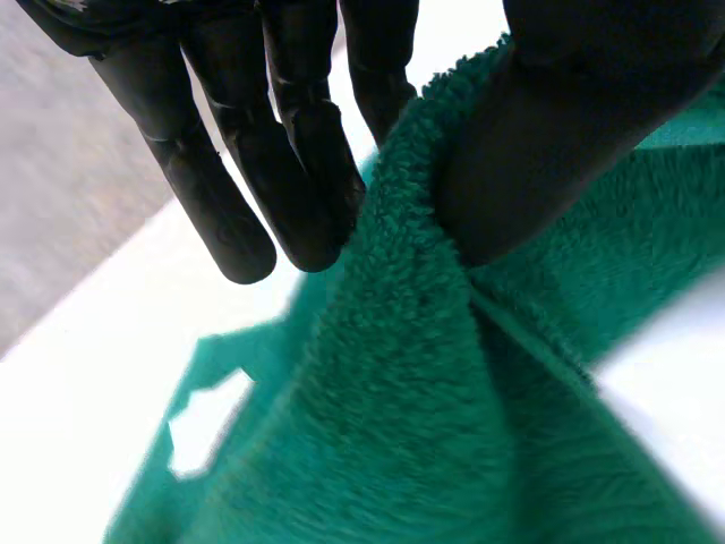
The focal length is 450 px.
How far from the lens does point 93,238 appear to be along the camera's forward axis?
0.603 metres

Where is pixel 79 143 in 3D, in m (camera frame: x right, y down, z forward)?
(-0.360, -0.168, 0.559)

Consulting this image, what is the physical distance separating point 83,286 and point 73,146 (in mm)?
182

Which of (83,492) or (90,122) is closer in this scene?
(83,492)

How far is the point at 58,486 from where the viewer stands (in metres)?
0.330

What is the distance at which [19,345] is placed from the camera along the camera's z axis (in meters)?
0.578

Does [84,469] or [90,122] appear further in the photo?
[90,122]

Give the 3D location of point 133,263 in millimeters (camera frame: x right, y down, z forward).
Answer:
(-288, -15, 553)

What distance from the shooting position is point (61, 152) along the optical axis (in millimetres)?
553

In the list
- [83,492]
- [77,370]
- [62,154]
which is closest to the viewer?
[83,492]

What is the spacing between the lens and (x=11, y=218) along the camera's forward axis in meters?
0.550

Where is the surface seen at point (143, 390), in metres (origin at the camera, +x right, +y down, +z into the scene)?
(-0.179, 0.093, 0.359)

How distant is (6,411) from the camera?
455 millimetres

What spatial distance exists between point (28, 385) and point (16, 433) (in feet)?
0.244

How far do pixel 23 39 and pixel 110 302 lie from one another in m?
0.313

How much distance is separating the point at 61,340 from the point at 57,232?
0.519 feet

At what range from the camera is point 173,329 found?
395 millimetres

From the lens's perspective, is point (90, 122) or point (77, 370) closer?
point (77, 370)

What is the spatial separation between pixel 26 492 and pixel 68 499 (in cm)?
5.5

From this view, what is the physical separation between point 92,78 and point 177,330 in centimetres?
37.0

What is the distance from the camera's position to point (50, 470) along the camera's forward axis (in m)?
0.345

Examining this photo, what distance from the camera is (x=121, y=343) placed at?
0.423 metres

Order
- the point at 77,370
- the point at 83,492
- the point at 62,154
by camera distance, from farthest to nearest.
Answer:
the point at 62,154, the point at 77,370, the point at 83,492
